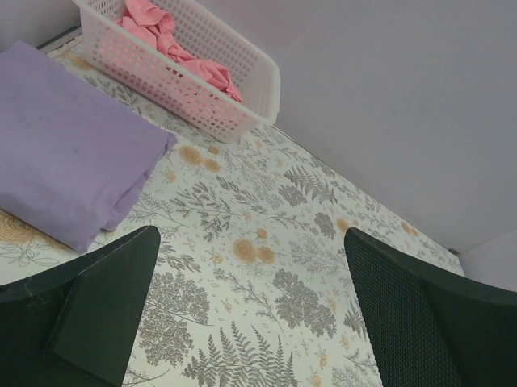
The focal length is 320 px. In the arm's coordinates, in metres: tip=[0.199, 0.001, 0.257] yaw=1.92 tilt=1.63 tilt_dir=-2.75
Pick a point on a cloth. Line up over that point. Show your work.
Cloth: pixel (79, 156)
Going straight down, the gripper lands at: (101, 360)
Offset right in the image ≈ -0.098 m
Offset up in the image ≈ 0.193 m
Image right, in the arm's axes = (cos(yaw), sin(yaw)) = (cos(1.92), sin(1.92)) = (-0.342, 0.940)
Image up, in the arm's axes = (-sin(yaw), cos(yaw)) = (-0.940, -0.342)
Move = offset right * image right + offset up * image up = -0.098 * (-0.342, 0.940) + 0.193 * (-0.940, -0.342) = (-0.148, -0.158) m
Target = tip + move = (0.199, 0.001) + (-0.148, -0.158) = (0.051, -0.157) m
Length of the move = sqrt((-0.148)^2 + (-0.158)^2) = 0.216 m
Lined up already (within 0.02 m)? 0.216 >= 0.02, so no
